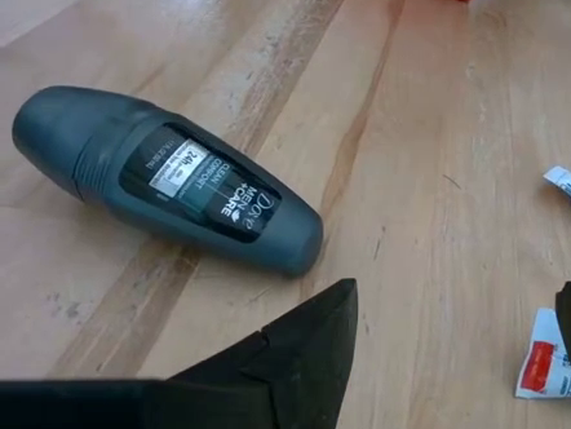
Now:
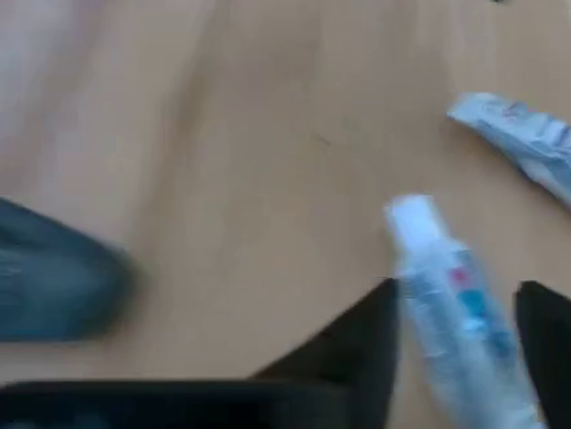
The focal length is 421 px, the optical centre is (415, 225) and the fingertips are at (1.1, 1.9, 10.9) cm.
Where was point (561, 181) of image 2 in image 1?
out of view
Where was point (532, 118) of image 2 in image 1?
out of view
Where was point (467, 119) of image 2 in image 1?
[557, 182]
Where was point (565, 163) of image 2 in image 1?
out of view
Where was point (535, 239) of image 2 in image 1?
out of view
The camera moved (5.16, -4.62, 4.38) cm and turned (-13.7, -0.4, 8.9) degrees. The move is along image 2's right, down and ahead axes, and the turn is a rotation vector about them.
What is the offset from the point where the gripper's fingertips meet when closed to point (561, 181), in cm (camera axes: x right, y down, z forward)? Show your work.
Match in image 1: out of view, so can't triangulate
Depth: about 17.0 cm
Right of the camera = (x - centre x) * depth / focal length = (561 - 415) * 17.0 / 421 = 5.9 cm
Down from the camera = (y - centre y) * depth / focal length = (181 - 225) * 17.0 / 421 = -1.8 cm
From the fingertips = (right, down, depth) - fingertips = (5.9, -1.8, 17.0) - (1.1, 1.9, 10.9) = (4.8, -3.7, 6.1) cm
Between the fingers? no
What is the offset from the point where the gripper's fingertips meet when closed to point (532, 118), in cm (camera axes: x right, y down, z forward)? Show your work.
Match in image 1: out of view, so can't triangulate
Depth: about 17.8 cm
Right of the camera = (x - centre x) * depth / focal length = (532 - 415) * 17.8 / 421 = 4.9 cm
Down from the camera = (y - centre y) * depth / focal length = (118 - 225) * 17.8 / 421 = -4.5 cm
From the fingertips = (right, down, depth) - fingertips = (4.9, -4.5, 17.8) - (1.1, 1.9, 10.9) = (3.8, -6.4, 6.9) cm
Between the fingers? no
